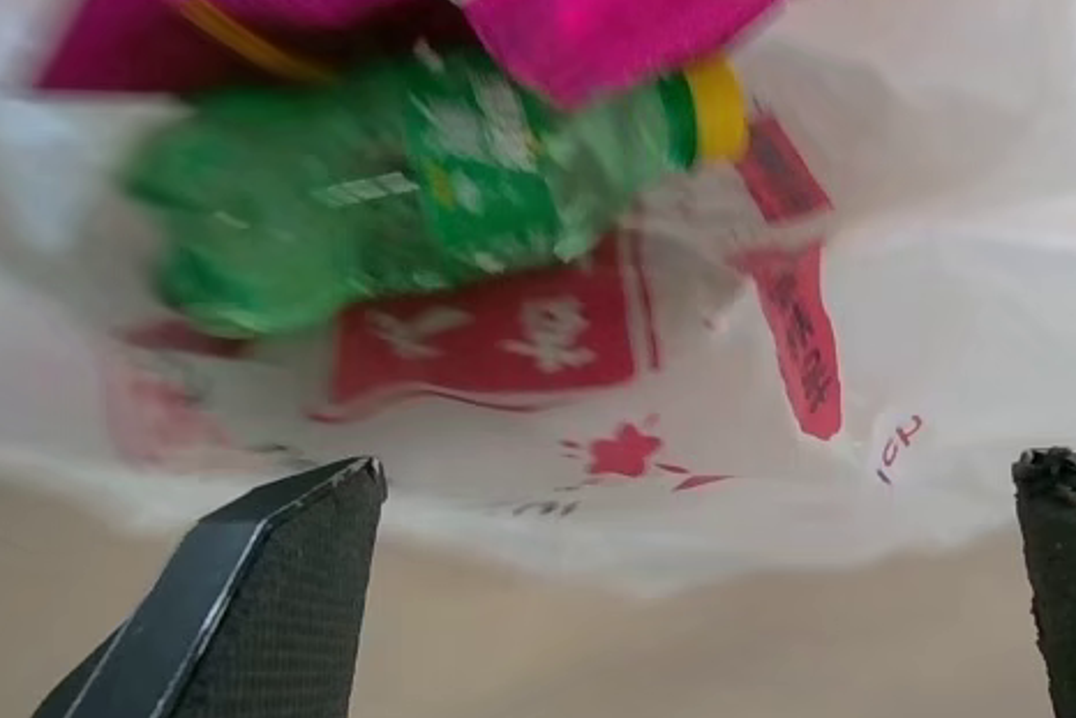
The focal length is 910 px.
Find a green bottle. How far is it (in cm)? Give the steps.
Location: (409, 176)
Edge pixels: (413, 58), (469, 282)
Size in the image = sqrt((469 - 413)^2 + (282 - 58)^2) = 231 px
Physical size: about 4.5 cm
Depth = focal length * physical size / size in the image = 910 * 4.5 / 231 = 17.7 cm
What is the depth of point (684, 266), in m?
0.219
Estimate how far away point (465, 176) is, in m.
0.175
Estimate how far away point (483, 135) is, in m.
0.172
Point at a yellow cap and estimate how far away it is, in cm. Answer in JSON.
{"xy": [719, 100], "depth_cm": 18.6}
